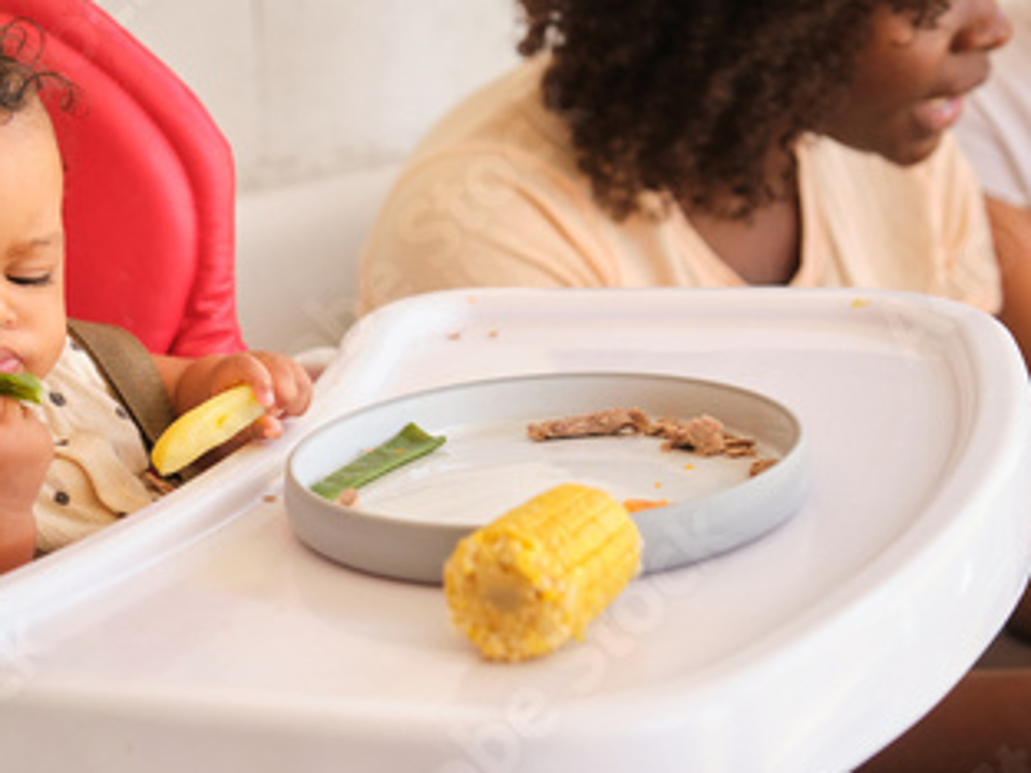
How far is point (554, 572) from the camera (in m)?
0.79
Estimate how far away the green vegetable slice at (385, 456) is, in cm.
101.9
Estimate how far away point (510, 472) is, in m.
0.99
